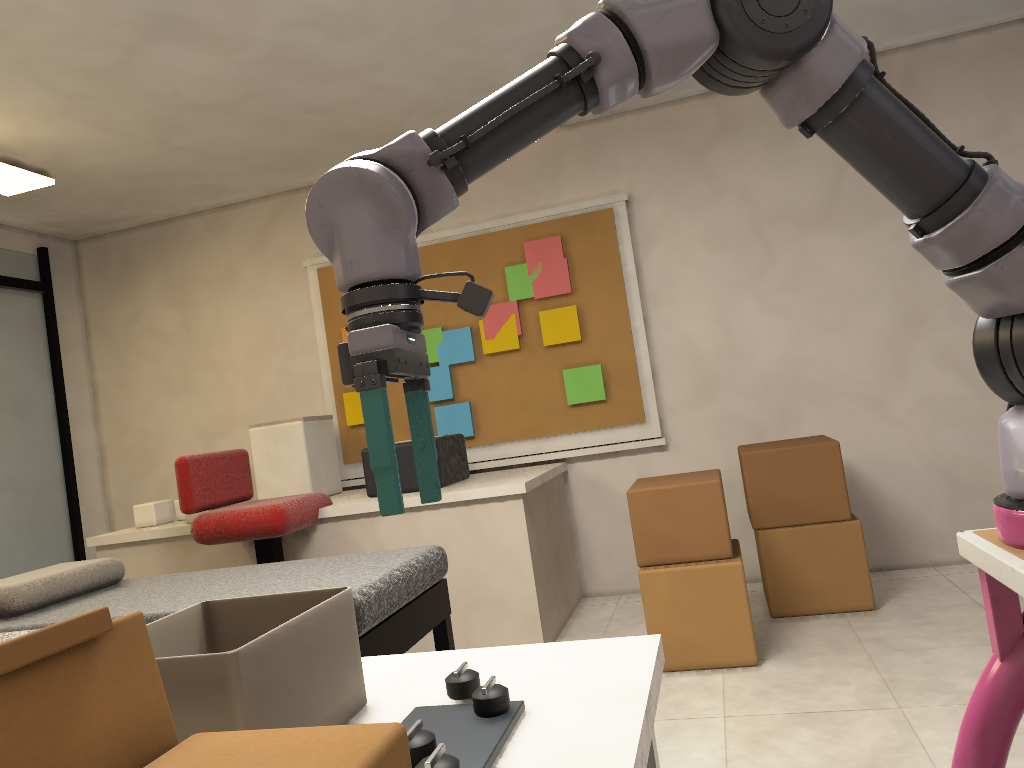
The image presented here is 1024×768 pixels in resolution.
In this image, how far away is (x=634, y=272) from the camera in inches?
194.59

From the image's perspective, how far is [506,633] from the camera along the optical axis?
4002 mm

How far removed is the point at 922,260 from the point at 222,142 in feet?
13.395

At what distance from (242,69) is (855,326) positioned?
141.73 inches

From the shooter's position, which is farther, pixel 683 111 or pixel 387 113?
pixel 683 111

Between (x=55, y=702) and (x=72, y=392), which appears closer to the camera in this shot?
(x=55, y=702)

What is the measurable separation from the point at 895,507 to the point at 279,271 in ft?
13.945

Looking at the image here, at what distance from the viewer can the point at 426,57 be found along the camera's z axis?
12.814 ft

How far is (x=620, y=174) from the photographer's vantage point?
502.7cm

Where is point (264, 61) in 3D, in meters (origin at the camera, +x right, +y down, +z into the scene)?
(-1.150, -1.498, 3.709)

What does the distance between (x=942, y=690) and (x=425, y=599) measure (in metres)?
1.897

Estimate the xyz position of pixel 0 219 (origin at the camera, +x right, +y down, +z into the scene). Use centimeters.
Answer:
(-340.7, -109.6, 531.9)

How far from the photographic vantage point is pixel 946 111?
457.8 cm

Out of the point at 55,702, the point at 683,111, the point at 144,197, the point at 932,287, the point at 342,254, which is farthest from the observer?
the point at 144,197

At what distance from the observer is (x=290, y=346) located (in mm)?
5577

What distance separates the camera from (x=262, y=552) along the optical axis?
416.8 centimetres

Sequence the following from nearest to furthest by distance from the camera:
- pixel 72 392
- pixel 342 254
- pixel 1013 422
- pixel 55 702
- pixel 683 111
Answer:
pixel 55 702, pixel 342 254, pixel 1013 422, pixel 683 111, pixel 72 392

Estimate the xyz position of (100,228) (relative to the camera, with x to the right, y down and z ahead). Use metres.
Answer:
(-3.000, -1.134, 5.822)

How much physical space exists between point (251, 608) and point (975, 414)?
173.19 inches

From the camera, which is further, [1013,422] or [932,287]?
[932,287]

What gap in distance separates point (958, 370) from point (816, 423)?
0.824 meters

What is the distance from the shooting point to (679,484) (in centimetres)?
352.5

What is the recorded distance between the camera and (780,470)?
402.9 cm
